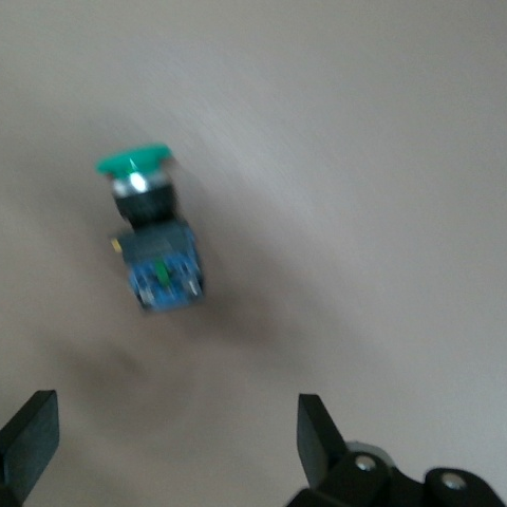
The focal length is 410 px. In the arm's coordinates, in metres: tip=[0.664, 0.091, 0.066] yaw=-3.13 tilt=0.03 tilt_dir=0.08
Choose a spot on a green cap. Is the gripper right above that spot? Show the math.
Green cap: pixel (144, 158)
Spot straight below the gripper: (191, 345)
Gap right in the image ≈ -0.018 m
Gap up in the image ≈ 0.100 m
Image right, in the arm's axes = (cos(yaw), sin(yaw)) = (cos(-3.13), sin(-3.13)) = (-1.000, -0.012)
Image up, in the arm's axes = (-sin(yaw), cos(yaw)) = (0.012, -1.000)
Move = gap right × image right + gap up × image up = -0.018 × (-1.000, -0.012) + 0.100 × (0.012, -1.000) = (0.019, -0.100) m
New position = tip + move = (0.664, 0.091) + (0.019, -0.100) = (0.683, -0.009) m
Distance to move = √(0.019² + (-0.100)²) = 0.102 m
Lined up (within 0.02 m)? 0.102 ≥ 0.02, so no
